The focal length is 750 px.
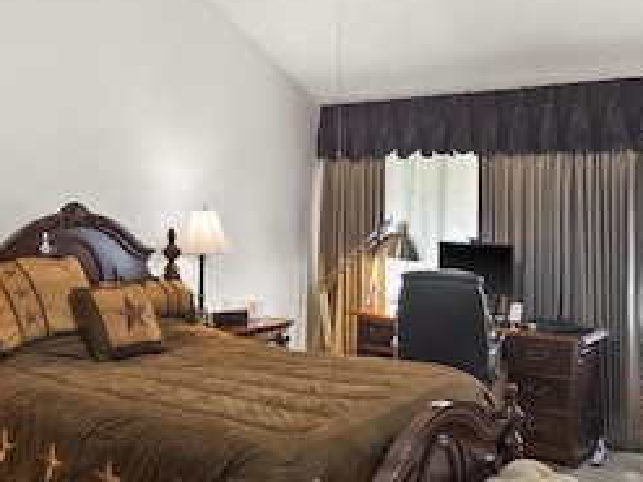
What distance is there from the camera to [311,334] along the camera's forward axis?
5.85 metres

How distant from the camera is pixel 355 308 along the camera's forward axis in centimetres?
574

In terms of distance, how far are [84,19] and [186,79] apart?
0.80 meters

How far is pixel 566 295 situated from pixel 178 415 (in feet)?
10.1

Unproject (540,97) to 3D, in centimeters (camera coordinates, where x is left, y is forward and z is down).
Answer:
(-137, 480, -91)

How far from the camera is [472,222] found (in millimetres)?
5246

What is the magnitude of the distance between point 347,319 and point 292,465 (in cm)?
363

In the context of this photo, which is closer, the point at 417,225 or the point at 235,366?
the point at 235,366

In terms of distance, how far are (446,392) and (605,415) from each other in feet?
7.19

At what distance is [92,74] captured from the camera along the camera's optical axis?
4081mm

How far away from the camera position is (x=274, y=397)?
8.77ft

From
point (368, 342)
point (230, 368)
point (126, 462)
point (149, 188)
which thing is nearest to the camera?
point (126, 462)

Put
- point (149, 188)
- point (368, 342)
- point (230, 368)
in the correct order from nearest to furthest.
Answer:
point (230, 368), point (149, 188), point (368, 342)

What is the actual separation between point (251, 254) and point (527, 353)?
196 centimetres

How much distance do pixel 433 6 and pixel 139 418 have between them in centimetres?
295

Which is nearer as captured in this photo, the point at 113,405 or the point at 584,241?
the point at 113,405

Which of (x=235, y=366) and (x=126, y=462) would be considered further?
(x=235, y=366)

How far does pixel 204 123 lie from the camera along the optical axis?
4.81 meters

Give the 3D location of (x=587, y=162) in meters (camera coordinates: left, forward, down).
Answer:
(-1.62, 4.71, -0.48)

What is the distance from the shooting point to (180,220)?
4687 mm

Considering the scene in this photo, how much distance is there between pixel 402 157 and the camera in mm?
5378

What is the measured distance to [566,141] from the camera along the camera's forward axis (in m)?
4.71

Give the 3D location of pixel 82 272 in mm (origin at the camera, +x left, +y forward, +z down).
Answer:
(1191, 3681, 153)
